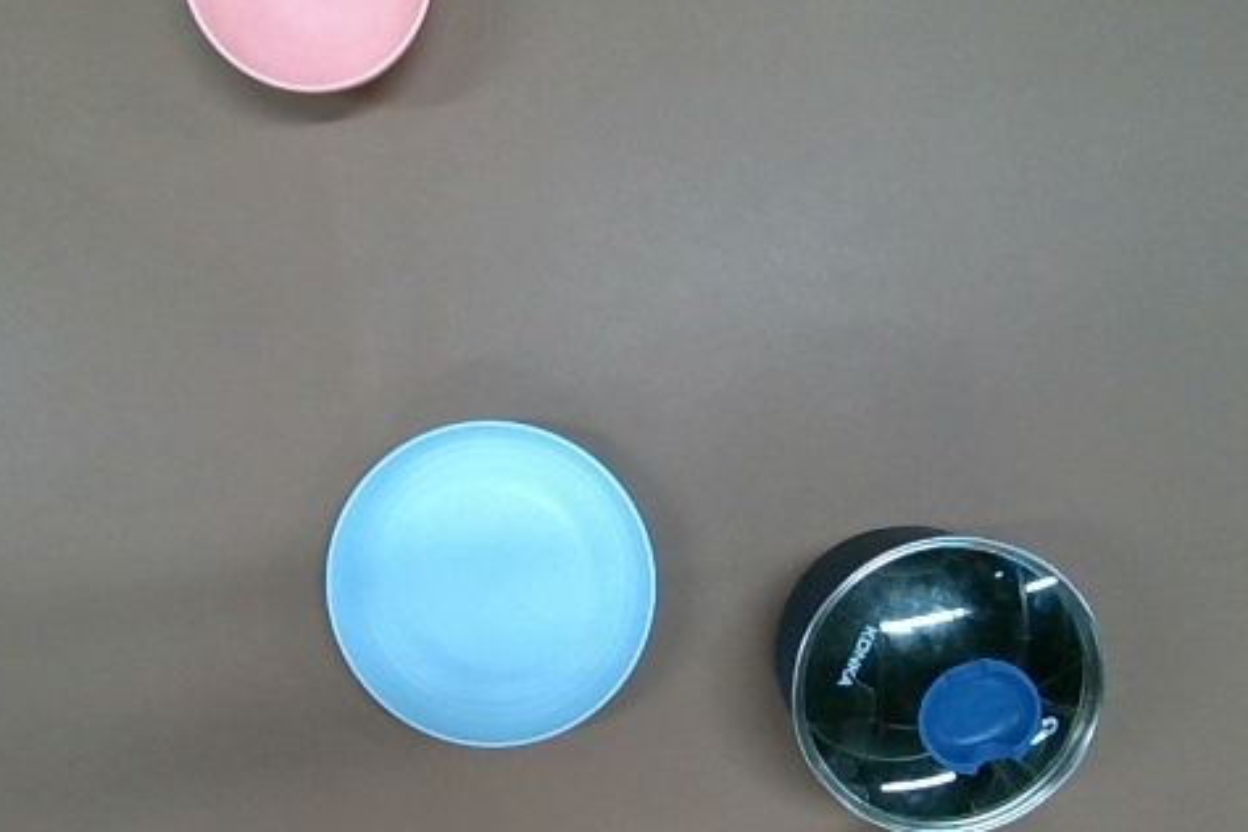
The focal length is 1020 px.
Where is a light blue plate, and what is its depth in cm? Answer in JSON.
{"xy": [488, 585], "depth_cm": 64.0}
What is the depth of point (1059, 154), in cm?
59.0
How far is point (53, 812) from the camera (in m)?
0.663
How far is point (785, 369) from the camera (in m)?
0.617
